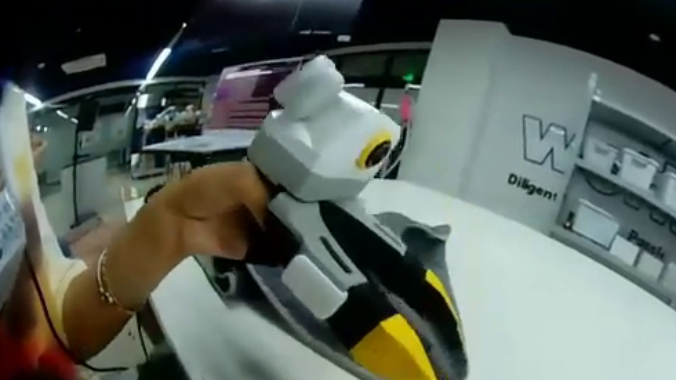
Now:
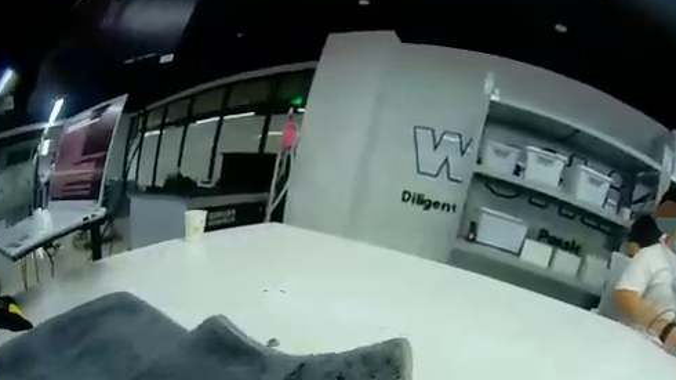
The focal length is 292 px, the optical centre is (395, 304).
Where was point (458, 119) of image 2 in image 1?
[563, 113]
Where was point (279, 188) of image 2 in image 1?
[393, 158]
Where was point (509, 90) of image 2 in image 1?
[610, 92]
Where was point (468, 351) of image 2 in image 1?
[559, 279]
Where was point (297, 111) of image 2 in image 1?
[412, 87]
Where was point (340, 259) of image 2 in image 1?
[464, 213]
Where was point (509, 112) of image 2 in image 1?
[609, 113]
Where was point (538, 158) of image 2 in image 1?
[633, 160]
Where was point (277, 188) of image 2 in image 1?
[392, 157]
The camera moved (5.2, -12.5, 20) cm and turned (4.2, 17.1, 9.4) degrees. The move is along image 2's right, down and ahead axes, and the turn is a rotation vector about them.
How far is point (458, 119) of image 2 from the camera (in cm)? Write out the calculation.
In image 1: (563, 113)
Lens distortion: too large to triangulate
Estimated depth ≈ 219.5 cm
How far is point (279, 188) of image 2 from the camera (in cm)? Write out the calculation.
In image 1: (393, 158)
Lens distortion: too large to triangulate
Estimated depth ≈ 246.0 cm
